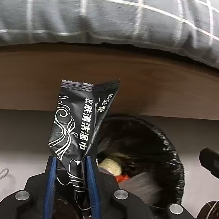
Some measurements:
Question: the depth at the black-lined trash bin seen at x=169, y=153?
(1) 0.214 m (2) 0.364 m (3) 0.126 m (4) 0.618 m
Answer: 2

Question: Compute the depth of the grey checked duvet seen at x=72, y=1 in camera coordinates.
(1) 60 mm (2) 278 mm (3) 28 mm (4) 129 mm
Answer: 4

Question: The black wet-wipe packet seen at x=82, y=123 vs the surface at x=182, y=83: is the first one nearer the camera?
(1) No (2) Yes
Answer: 2

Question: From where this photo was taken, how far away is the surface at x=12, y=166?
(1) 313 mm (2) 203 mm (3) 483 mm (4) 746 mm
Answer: 3

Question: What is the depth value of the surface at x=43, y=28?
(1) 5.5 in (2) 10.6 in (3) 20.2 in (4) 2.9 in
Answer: 1

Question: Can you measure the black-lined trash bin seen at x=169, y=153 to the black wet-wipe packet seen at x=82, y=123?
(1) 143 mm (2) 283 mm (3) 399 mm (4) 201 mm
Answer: 2

